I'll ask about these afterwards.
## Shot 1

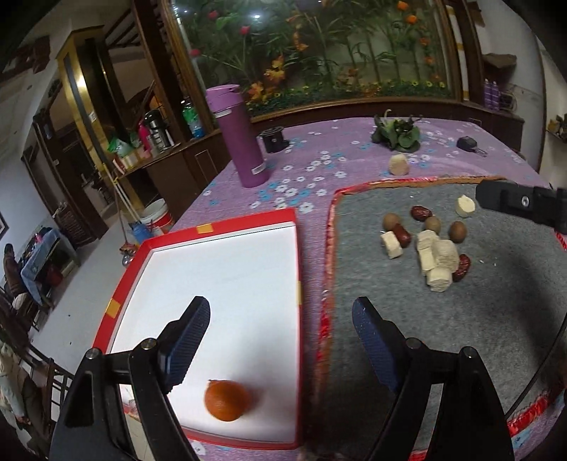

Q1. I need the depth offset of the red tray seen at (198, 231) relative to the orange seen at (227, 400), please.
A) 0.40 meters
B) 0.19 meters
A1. B) 0.19 meters

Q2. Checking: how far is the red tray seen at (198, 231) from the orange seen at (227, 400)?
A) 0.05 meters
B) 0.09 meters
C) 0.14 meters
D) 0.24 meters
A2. D) 0.24 meters

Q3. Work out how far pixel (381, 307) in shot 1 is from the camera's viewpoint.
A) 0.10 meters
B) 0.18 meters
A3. B) 0.18 meters

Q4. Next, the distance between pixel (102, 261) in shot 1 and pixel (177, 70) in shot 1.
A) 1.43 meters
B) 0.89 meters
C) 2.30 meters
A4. C) 2.30 meters

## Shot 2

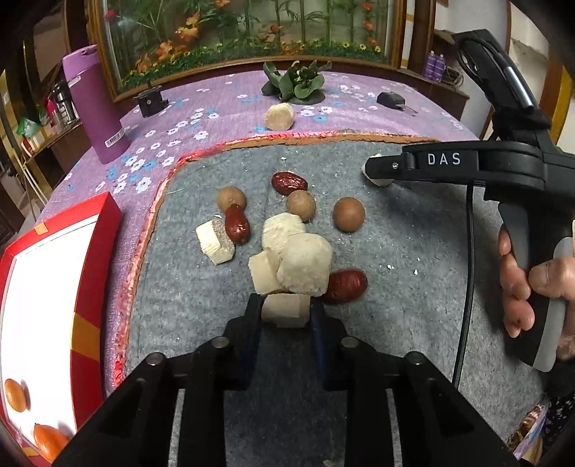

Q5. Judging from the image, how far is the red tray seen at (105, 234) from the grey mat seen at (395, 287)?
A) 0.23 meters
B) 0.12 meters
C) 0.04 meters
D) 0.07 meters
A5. A) 0.23 meters

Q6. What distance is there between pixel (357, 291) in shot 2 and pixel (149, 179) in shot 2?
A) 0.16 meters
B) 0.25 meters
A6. B) 0.25 meters

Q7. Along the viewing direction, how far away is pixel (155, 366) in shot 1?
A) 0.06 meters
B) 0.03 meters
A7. A) 0.06 meters

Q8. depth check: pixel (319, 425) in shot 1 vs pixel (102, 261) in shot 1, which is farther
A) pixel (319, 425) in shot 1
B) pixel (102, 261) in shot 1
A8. B) pixel (102, 261) in shot 1

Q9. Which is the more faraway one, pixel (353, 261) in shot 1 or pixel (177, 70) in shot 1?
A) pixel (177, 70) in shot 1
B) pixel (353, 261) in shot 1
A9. A) pixel (177, 70) in shot 1

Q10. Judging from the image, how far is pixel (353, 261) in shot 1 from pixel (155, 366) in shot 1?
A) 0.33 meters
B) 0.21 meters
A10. B) 0.21 meters

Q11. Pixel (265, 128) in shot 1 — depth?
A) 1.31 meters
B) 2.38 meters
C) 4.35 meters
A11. A) 1.31 meters

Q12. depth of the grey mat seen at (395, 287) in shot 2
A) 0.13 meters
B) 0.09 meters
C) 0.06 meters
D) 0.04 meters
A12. A) 0.13 meters

